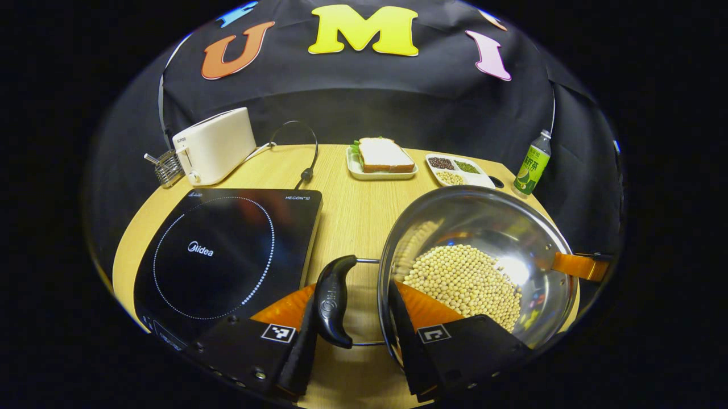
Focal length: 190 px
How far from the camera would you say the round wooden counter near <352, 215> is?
272 mm
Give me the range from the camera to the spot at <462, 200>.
195 mm
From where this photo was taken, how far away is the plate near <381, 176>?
336 mm
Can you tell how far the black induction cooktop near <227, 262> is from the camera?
139 mm
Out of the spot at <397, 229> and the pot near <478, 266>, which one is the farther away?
the pot near <478, 266>
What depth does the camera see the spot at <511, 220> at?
192 mm
